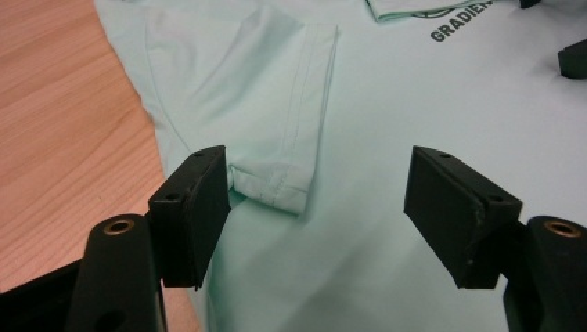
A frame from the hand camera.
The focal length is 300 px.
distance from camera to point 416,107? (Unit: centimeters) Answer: It's 16.6 cm away.
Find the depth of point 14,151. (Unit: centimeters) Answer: Estimated at 15.8 cm.
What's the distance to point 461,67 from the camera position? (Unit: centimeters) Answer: About 17.9 cm.
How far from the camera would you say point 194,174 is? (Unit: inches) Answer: Somewhere near 3.3 in.
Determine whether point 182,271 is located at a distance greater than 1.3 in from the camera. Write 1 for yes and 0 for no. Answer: 1
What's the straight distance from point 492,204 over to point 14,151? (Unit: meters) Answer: About 0.214 m.
